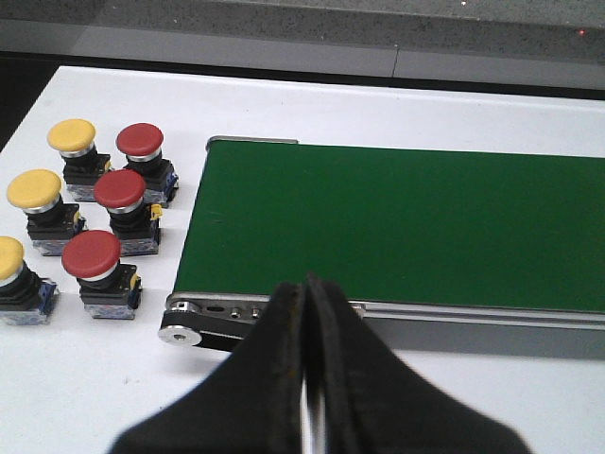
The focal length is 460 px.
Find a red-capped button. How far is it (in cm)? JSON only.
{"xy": [91, 254], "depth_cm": 31.6}
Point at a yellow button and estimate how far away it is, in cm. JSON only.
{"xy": [70, 134], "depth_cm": 39.1}
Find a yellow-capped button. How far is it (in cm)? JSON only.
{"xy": [11, 250], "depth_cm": 31.7}
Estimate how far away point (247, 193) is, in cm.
36.5
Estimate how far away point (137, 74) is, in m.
0.572
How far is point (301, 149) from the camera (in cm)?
39.9
